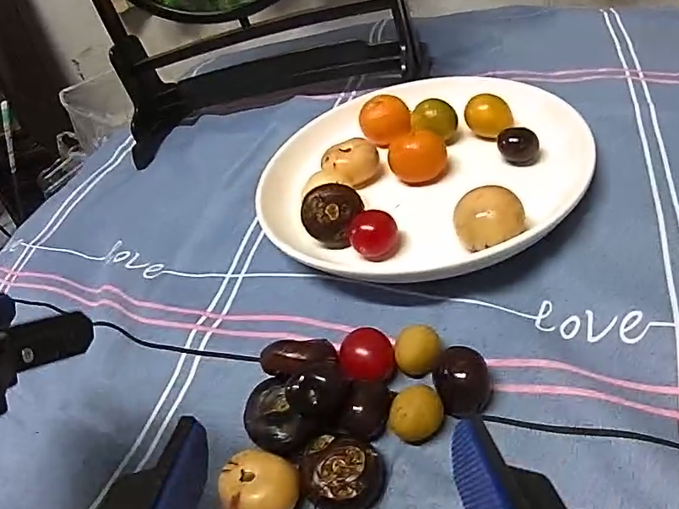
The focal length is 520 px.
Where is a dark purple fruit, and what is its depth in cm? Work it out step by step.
Position in the image: (459, 374)
Opposite edges: (436, 390), (488, 370)
Size in pixels = √((488 - 436)² + (390 - 370)²) = 56 px
Actual size ≈ 2.7 cm
Distance from the camera = focal length · actual size / size in pixels = 520 · 2.7 / 56 = 25.1 cm
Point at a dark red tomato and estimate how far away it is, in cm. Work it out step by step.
Position in the image: (365, 354)
Opposite edges: (339, 354), (393, 354)
Size in pixels = 393 - 339 = 54 px
Actual size ≈ 2.9 cm
Distance from the camera = focal length · actual size / size in pixels = 520 · 2.9 / 54 = 27.9 cm
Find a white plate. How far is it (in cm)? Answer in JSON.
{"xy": [548, 186], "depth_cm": 33.7}
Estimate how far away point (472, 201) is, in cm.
30.8
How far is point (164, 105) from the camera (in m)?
0.62
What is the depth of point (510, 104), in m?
0.40
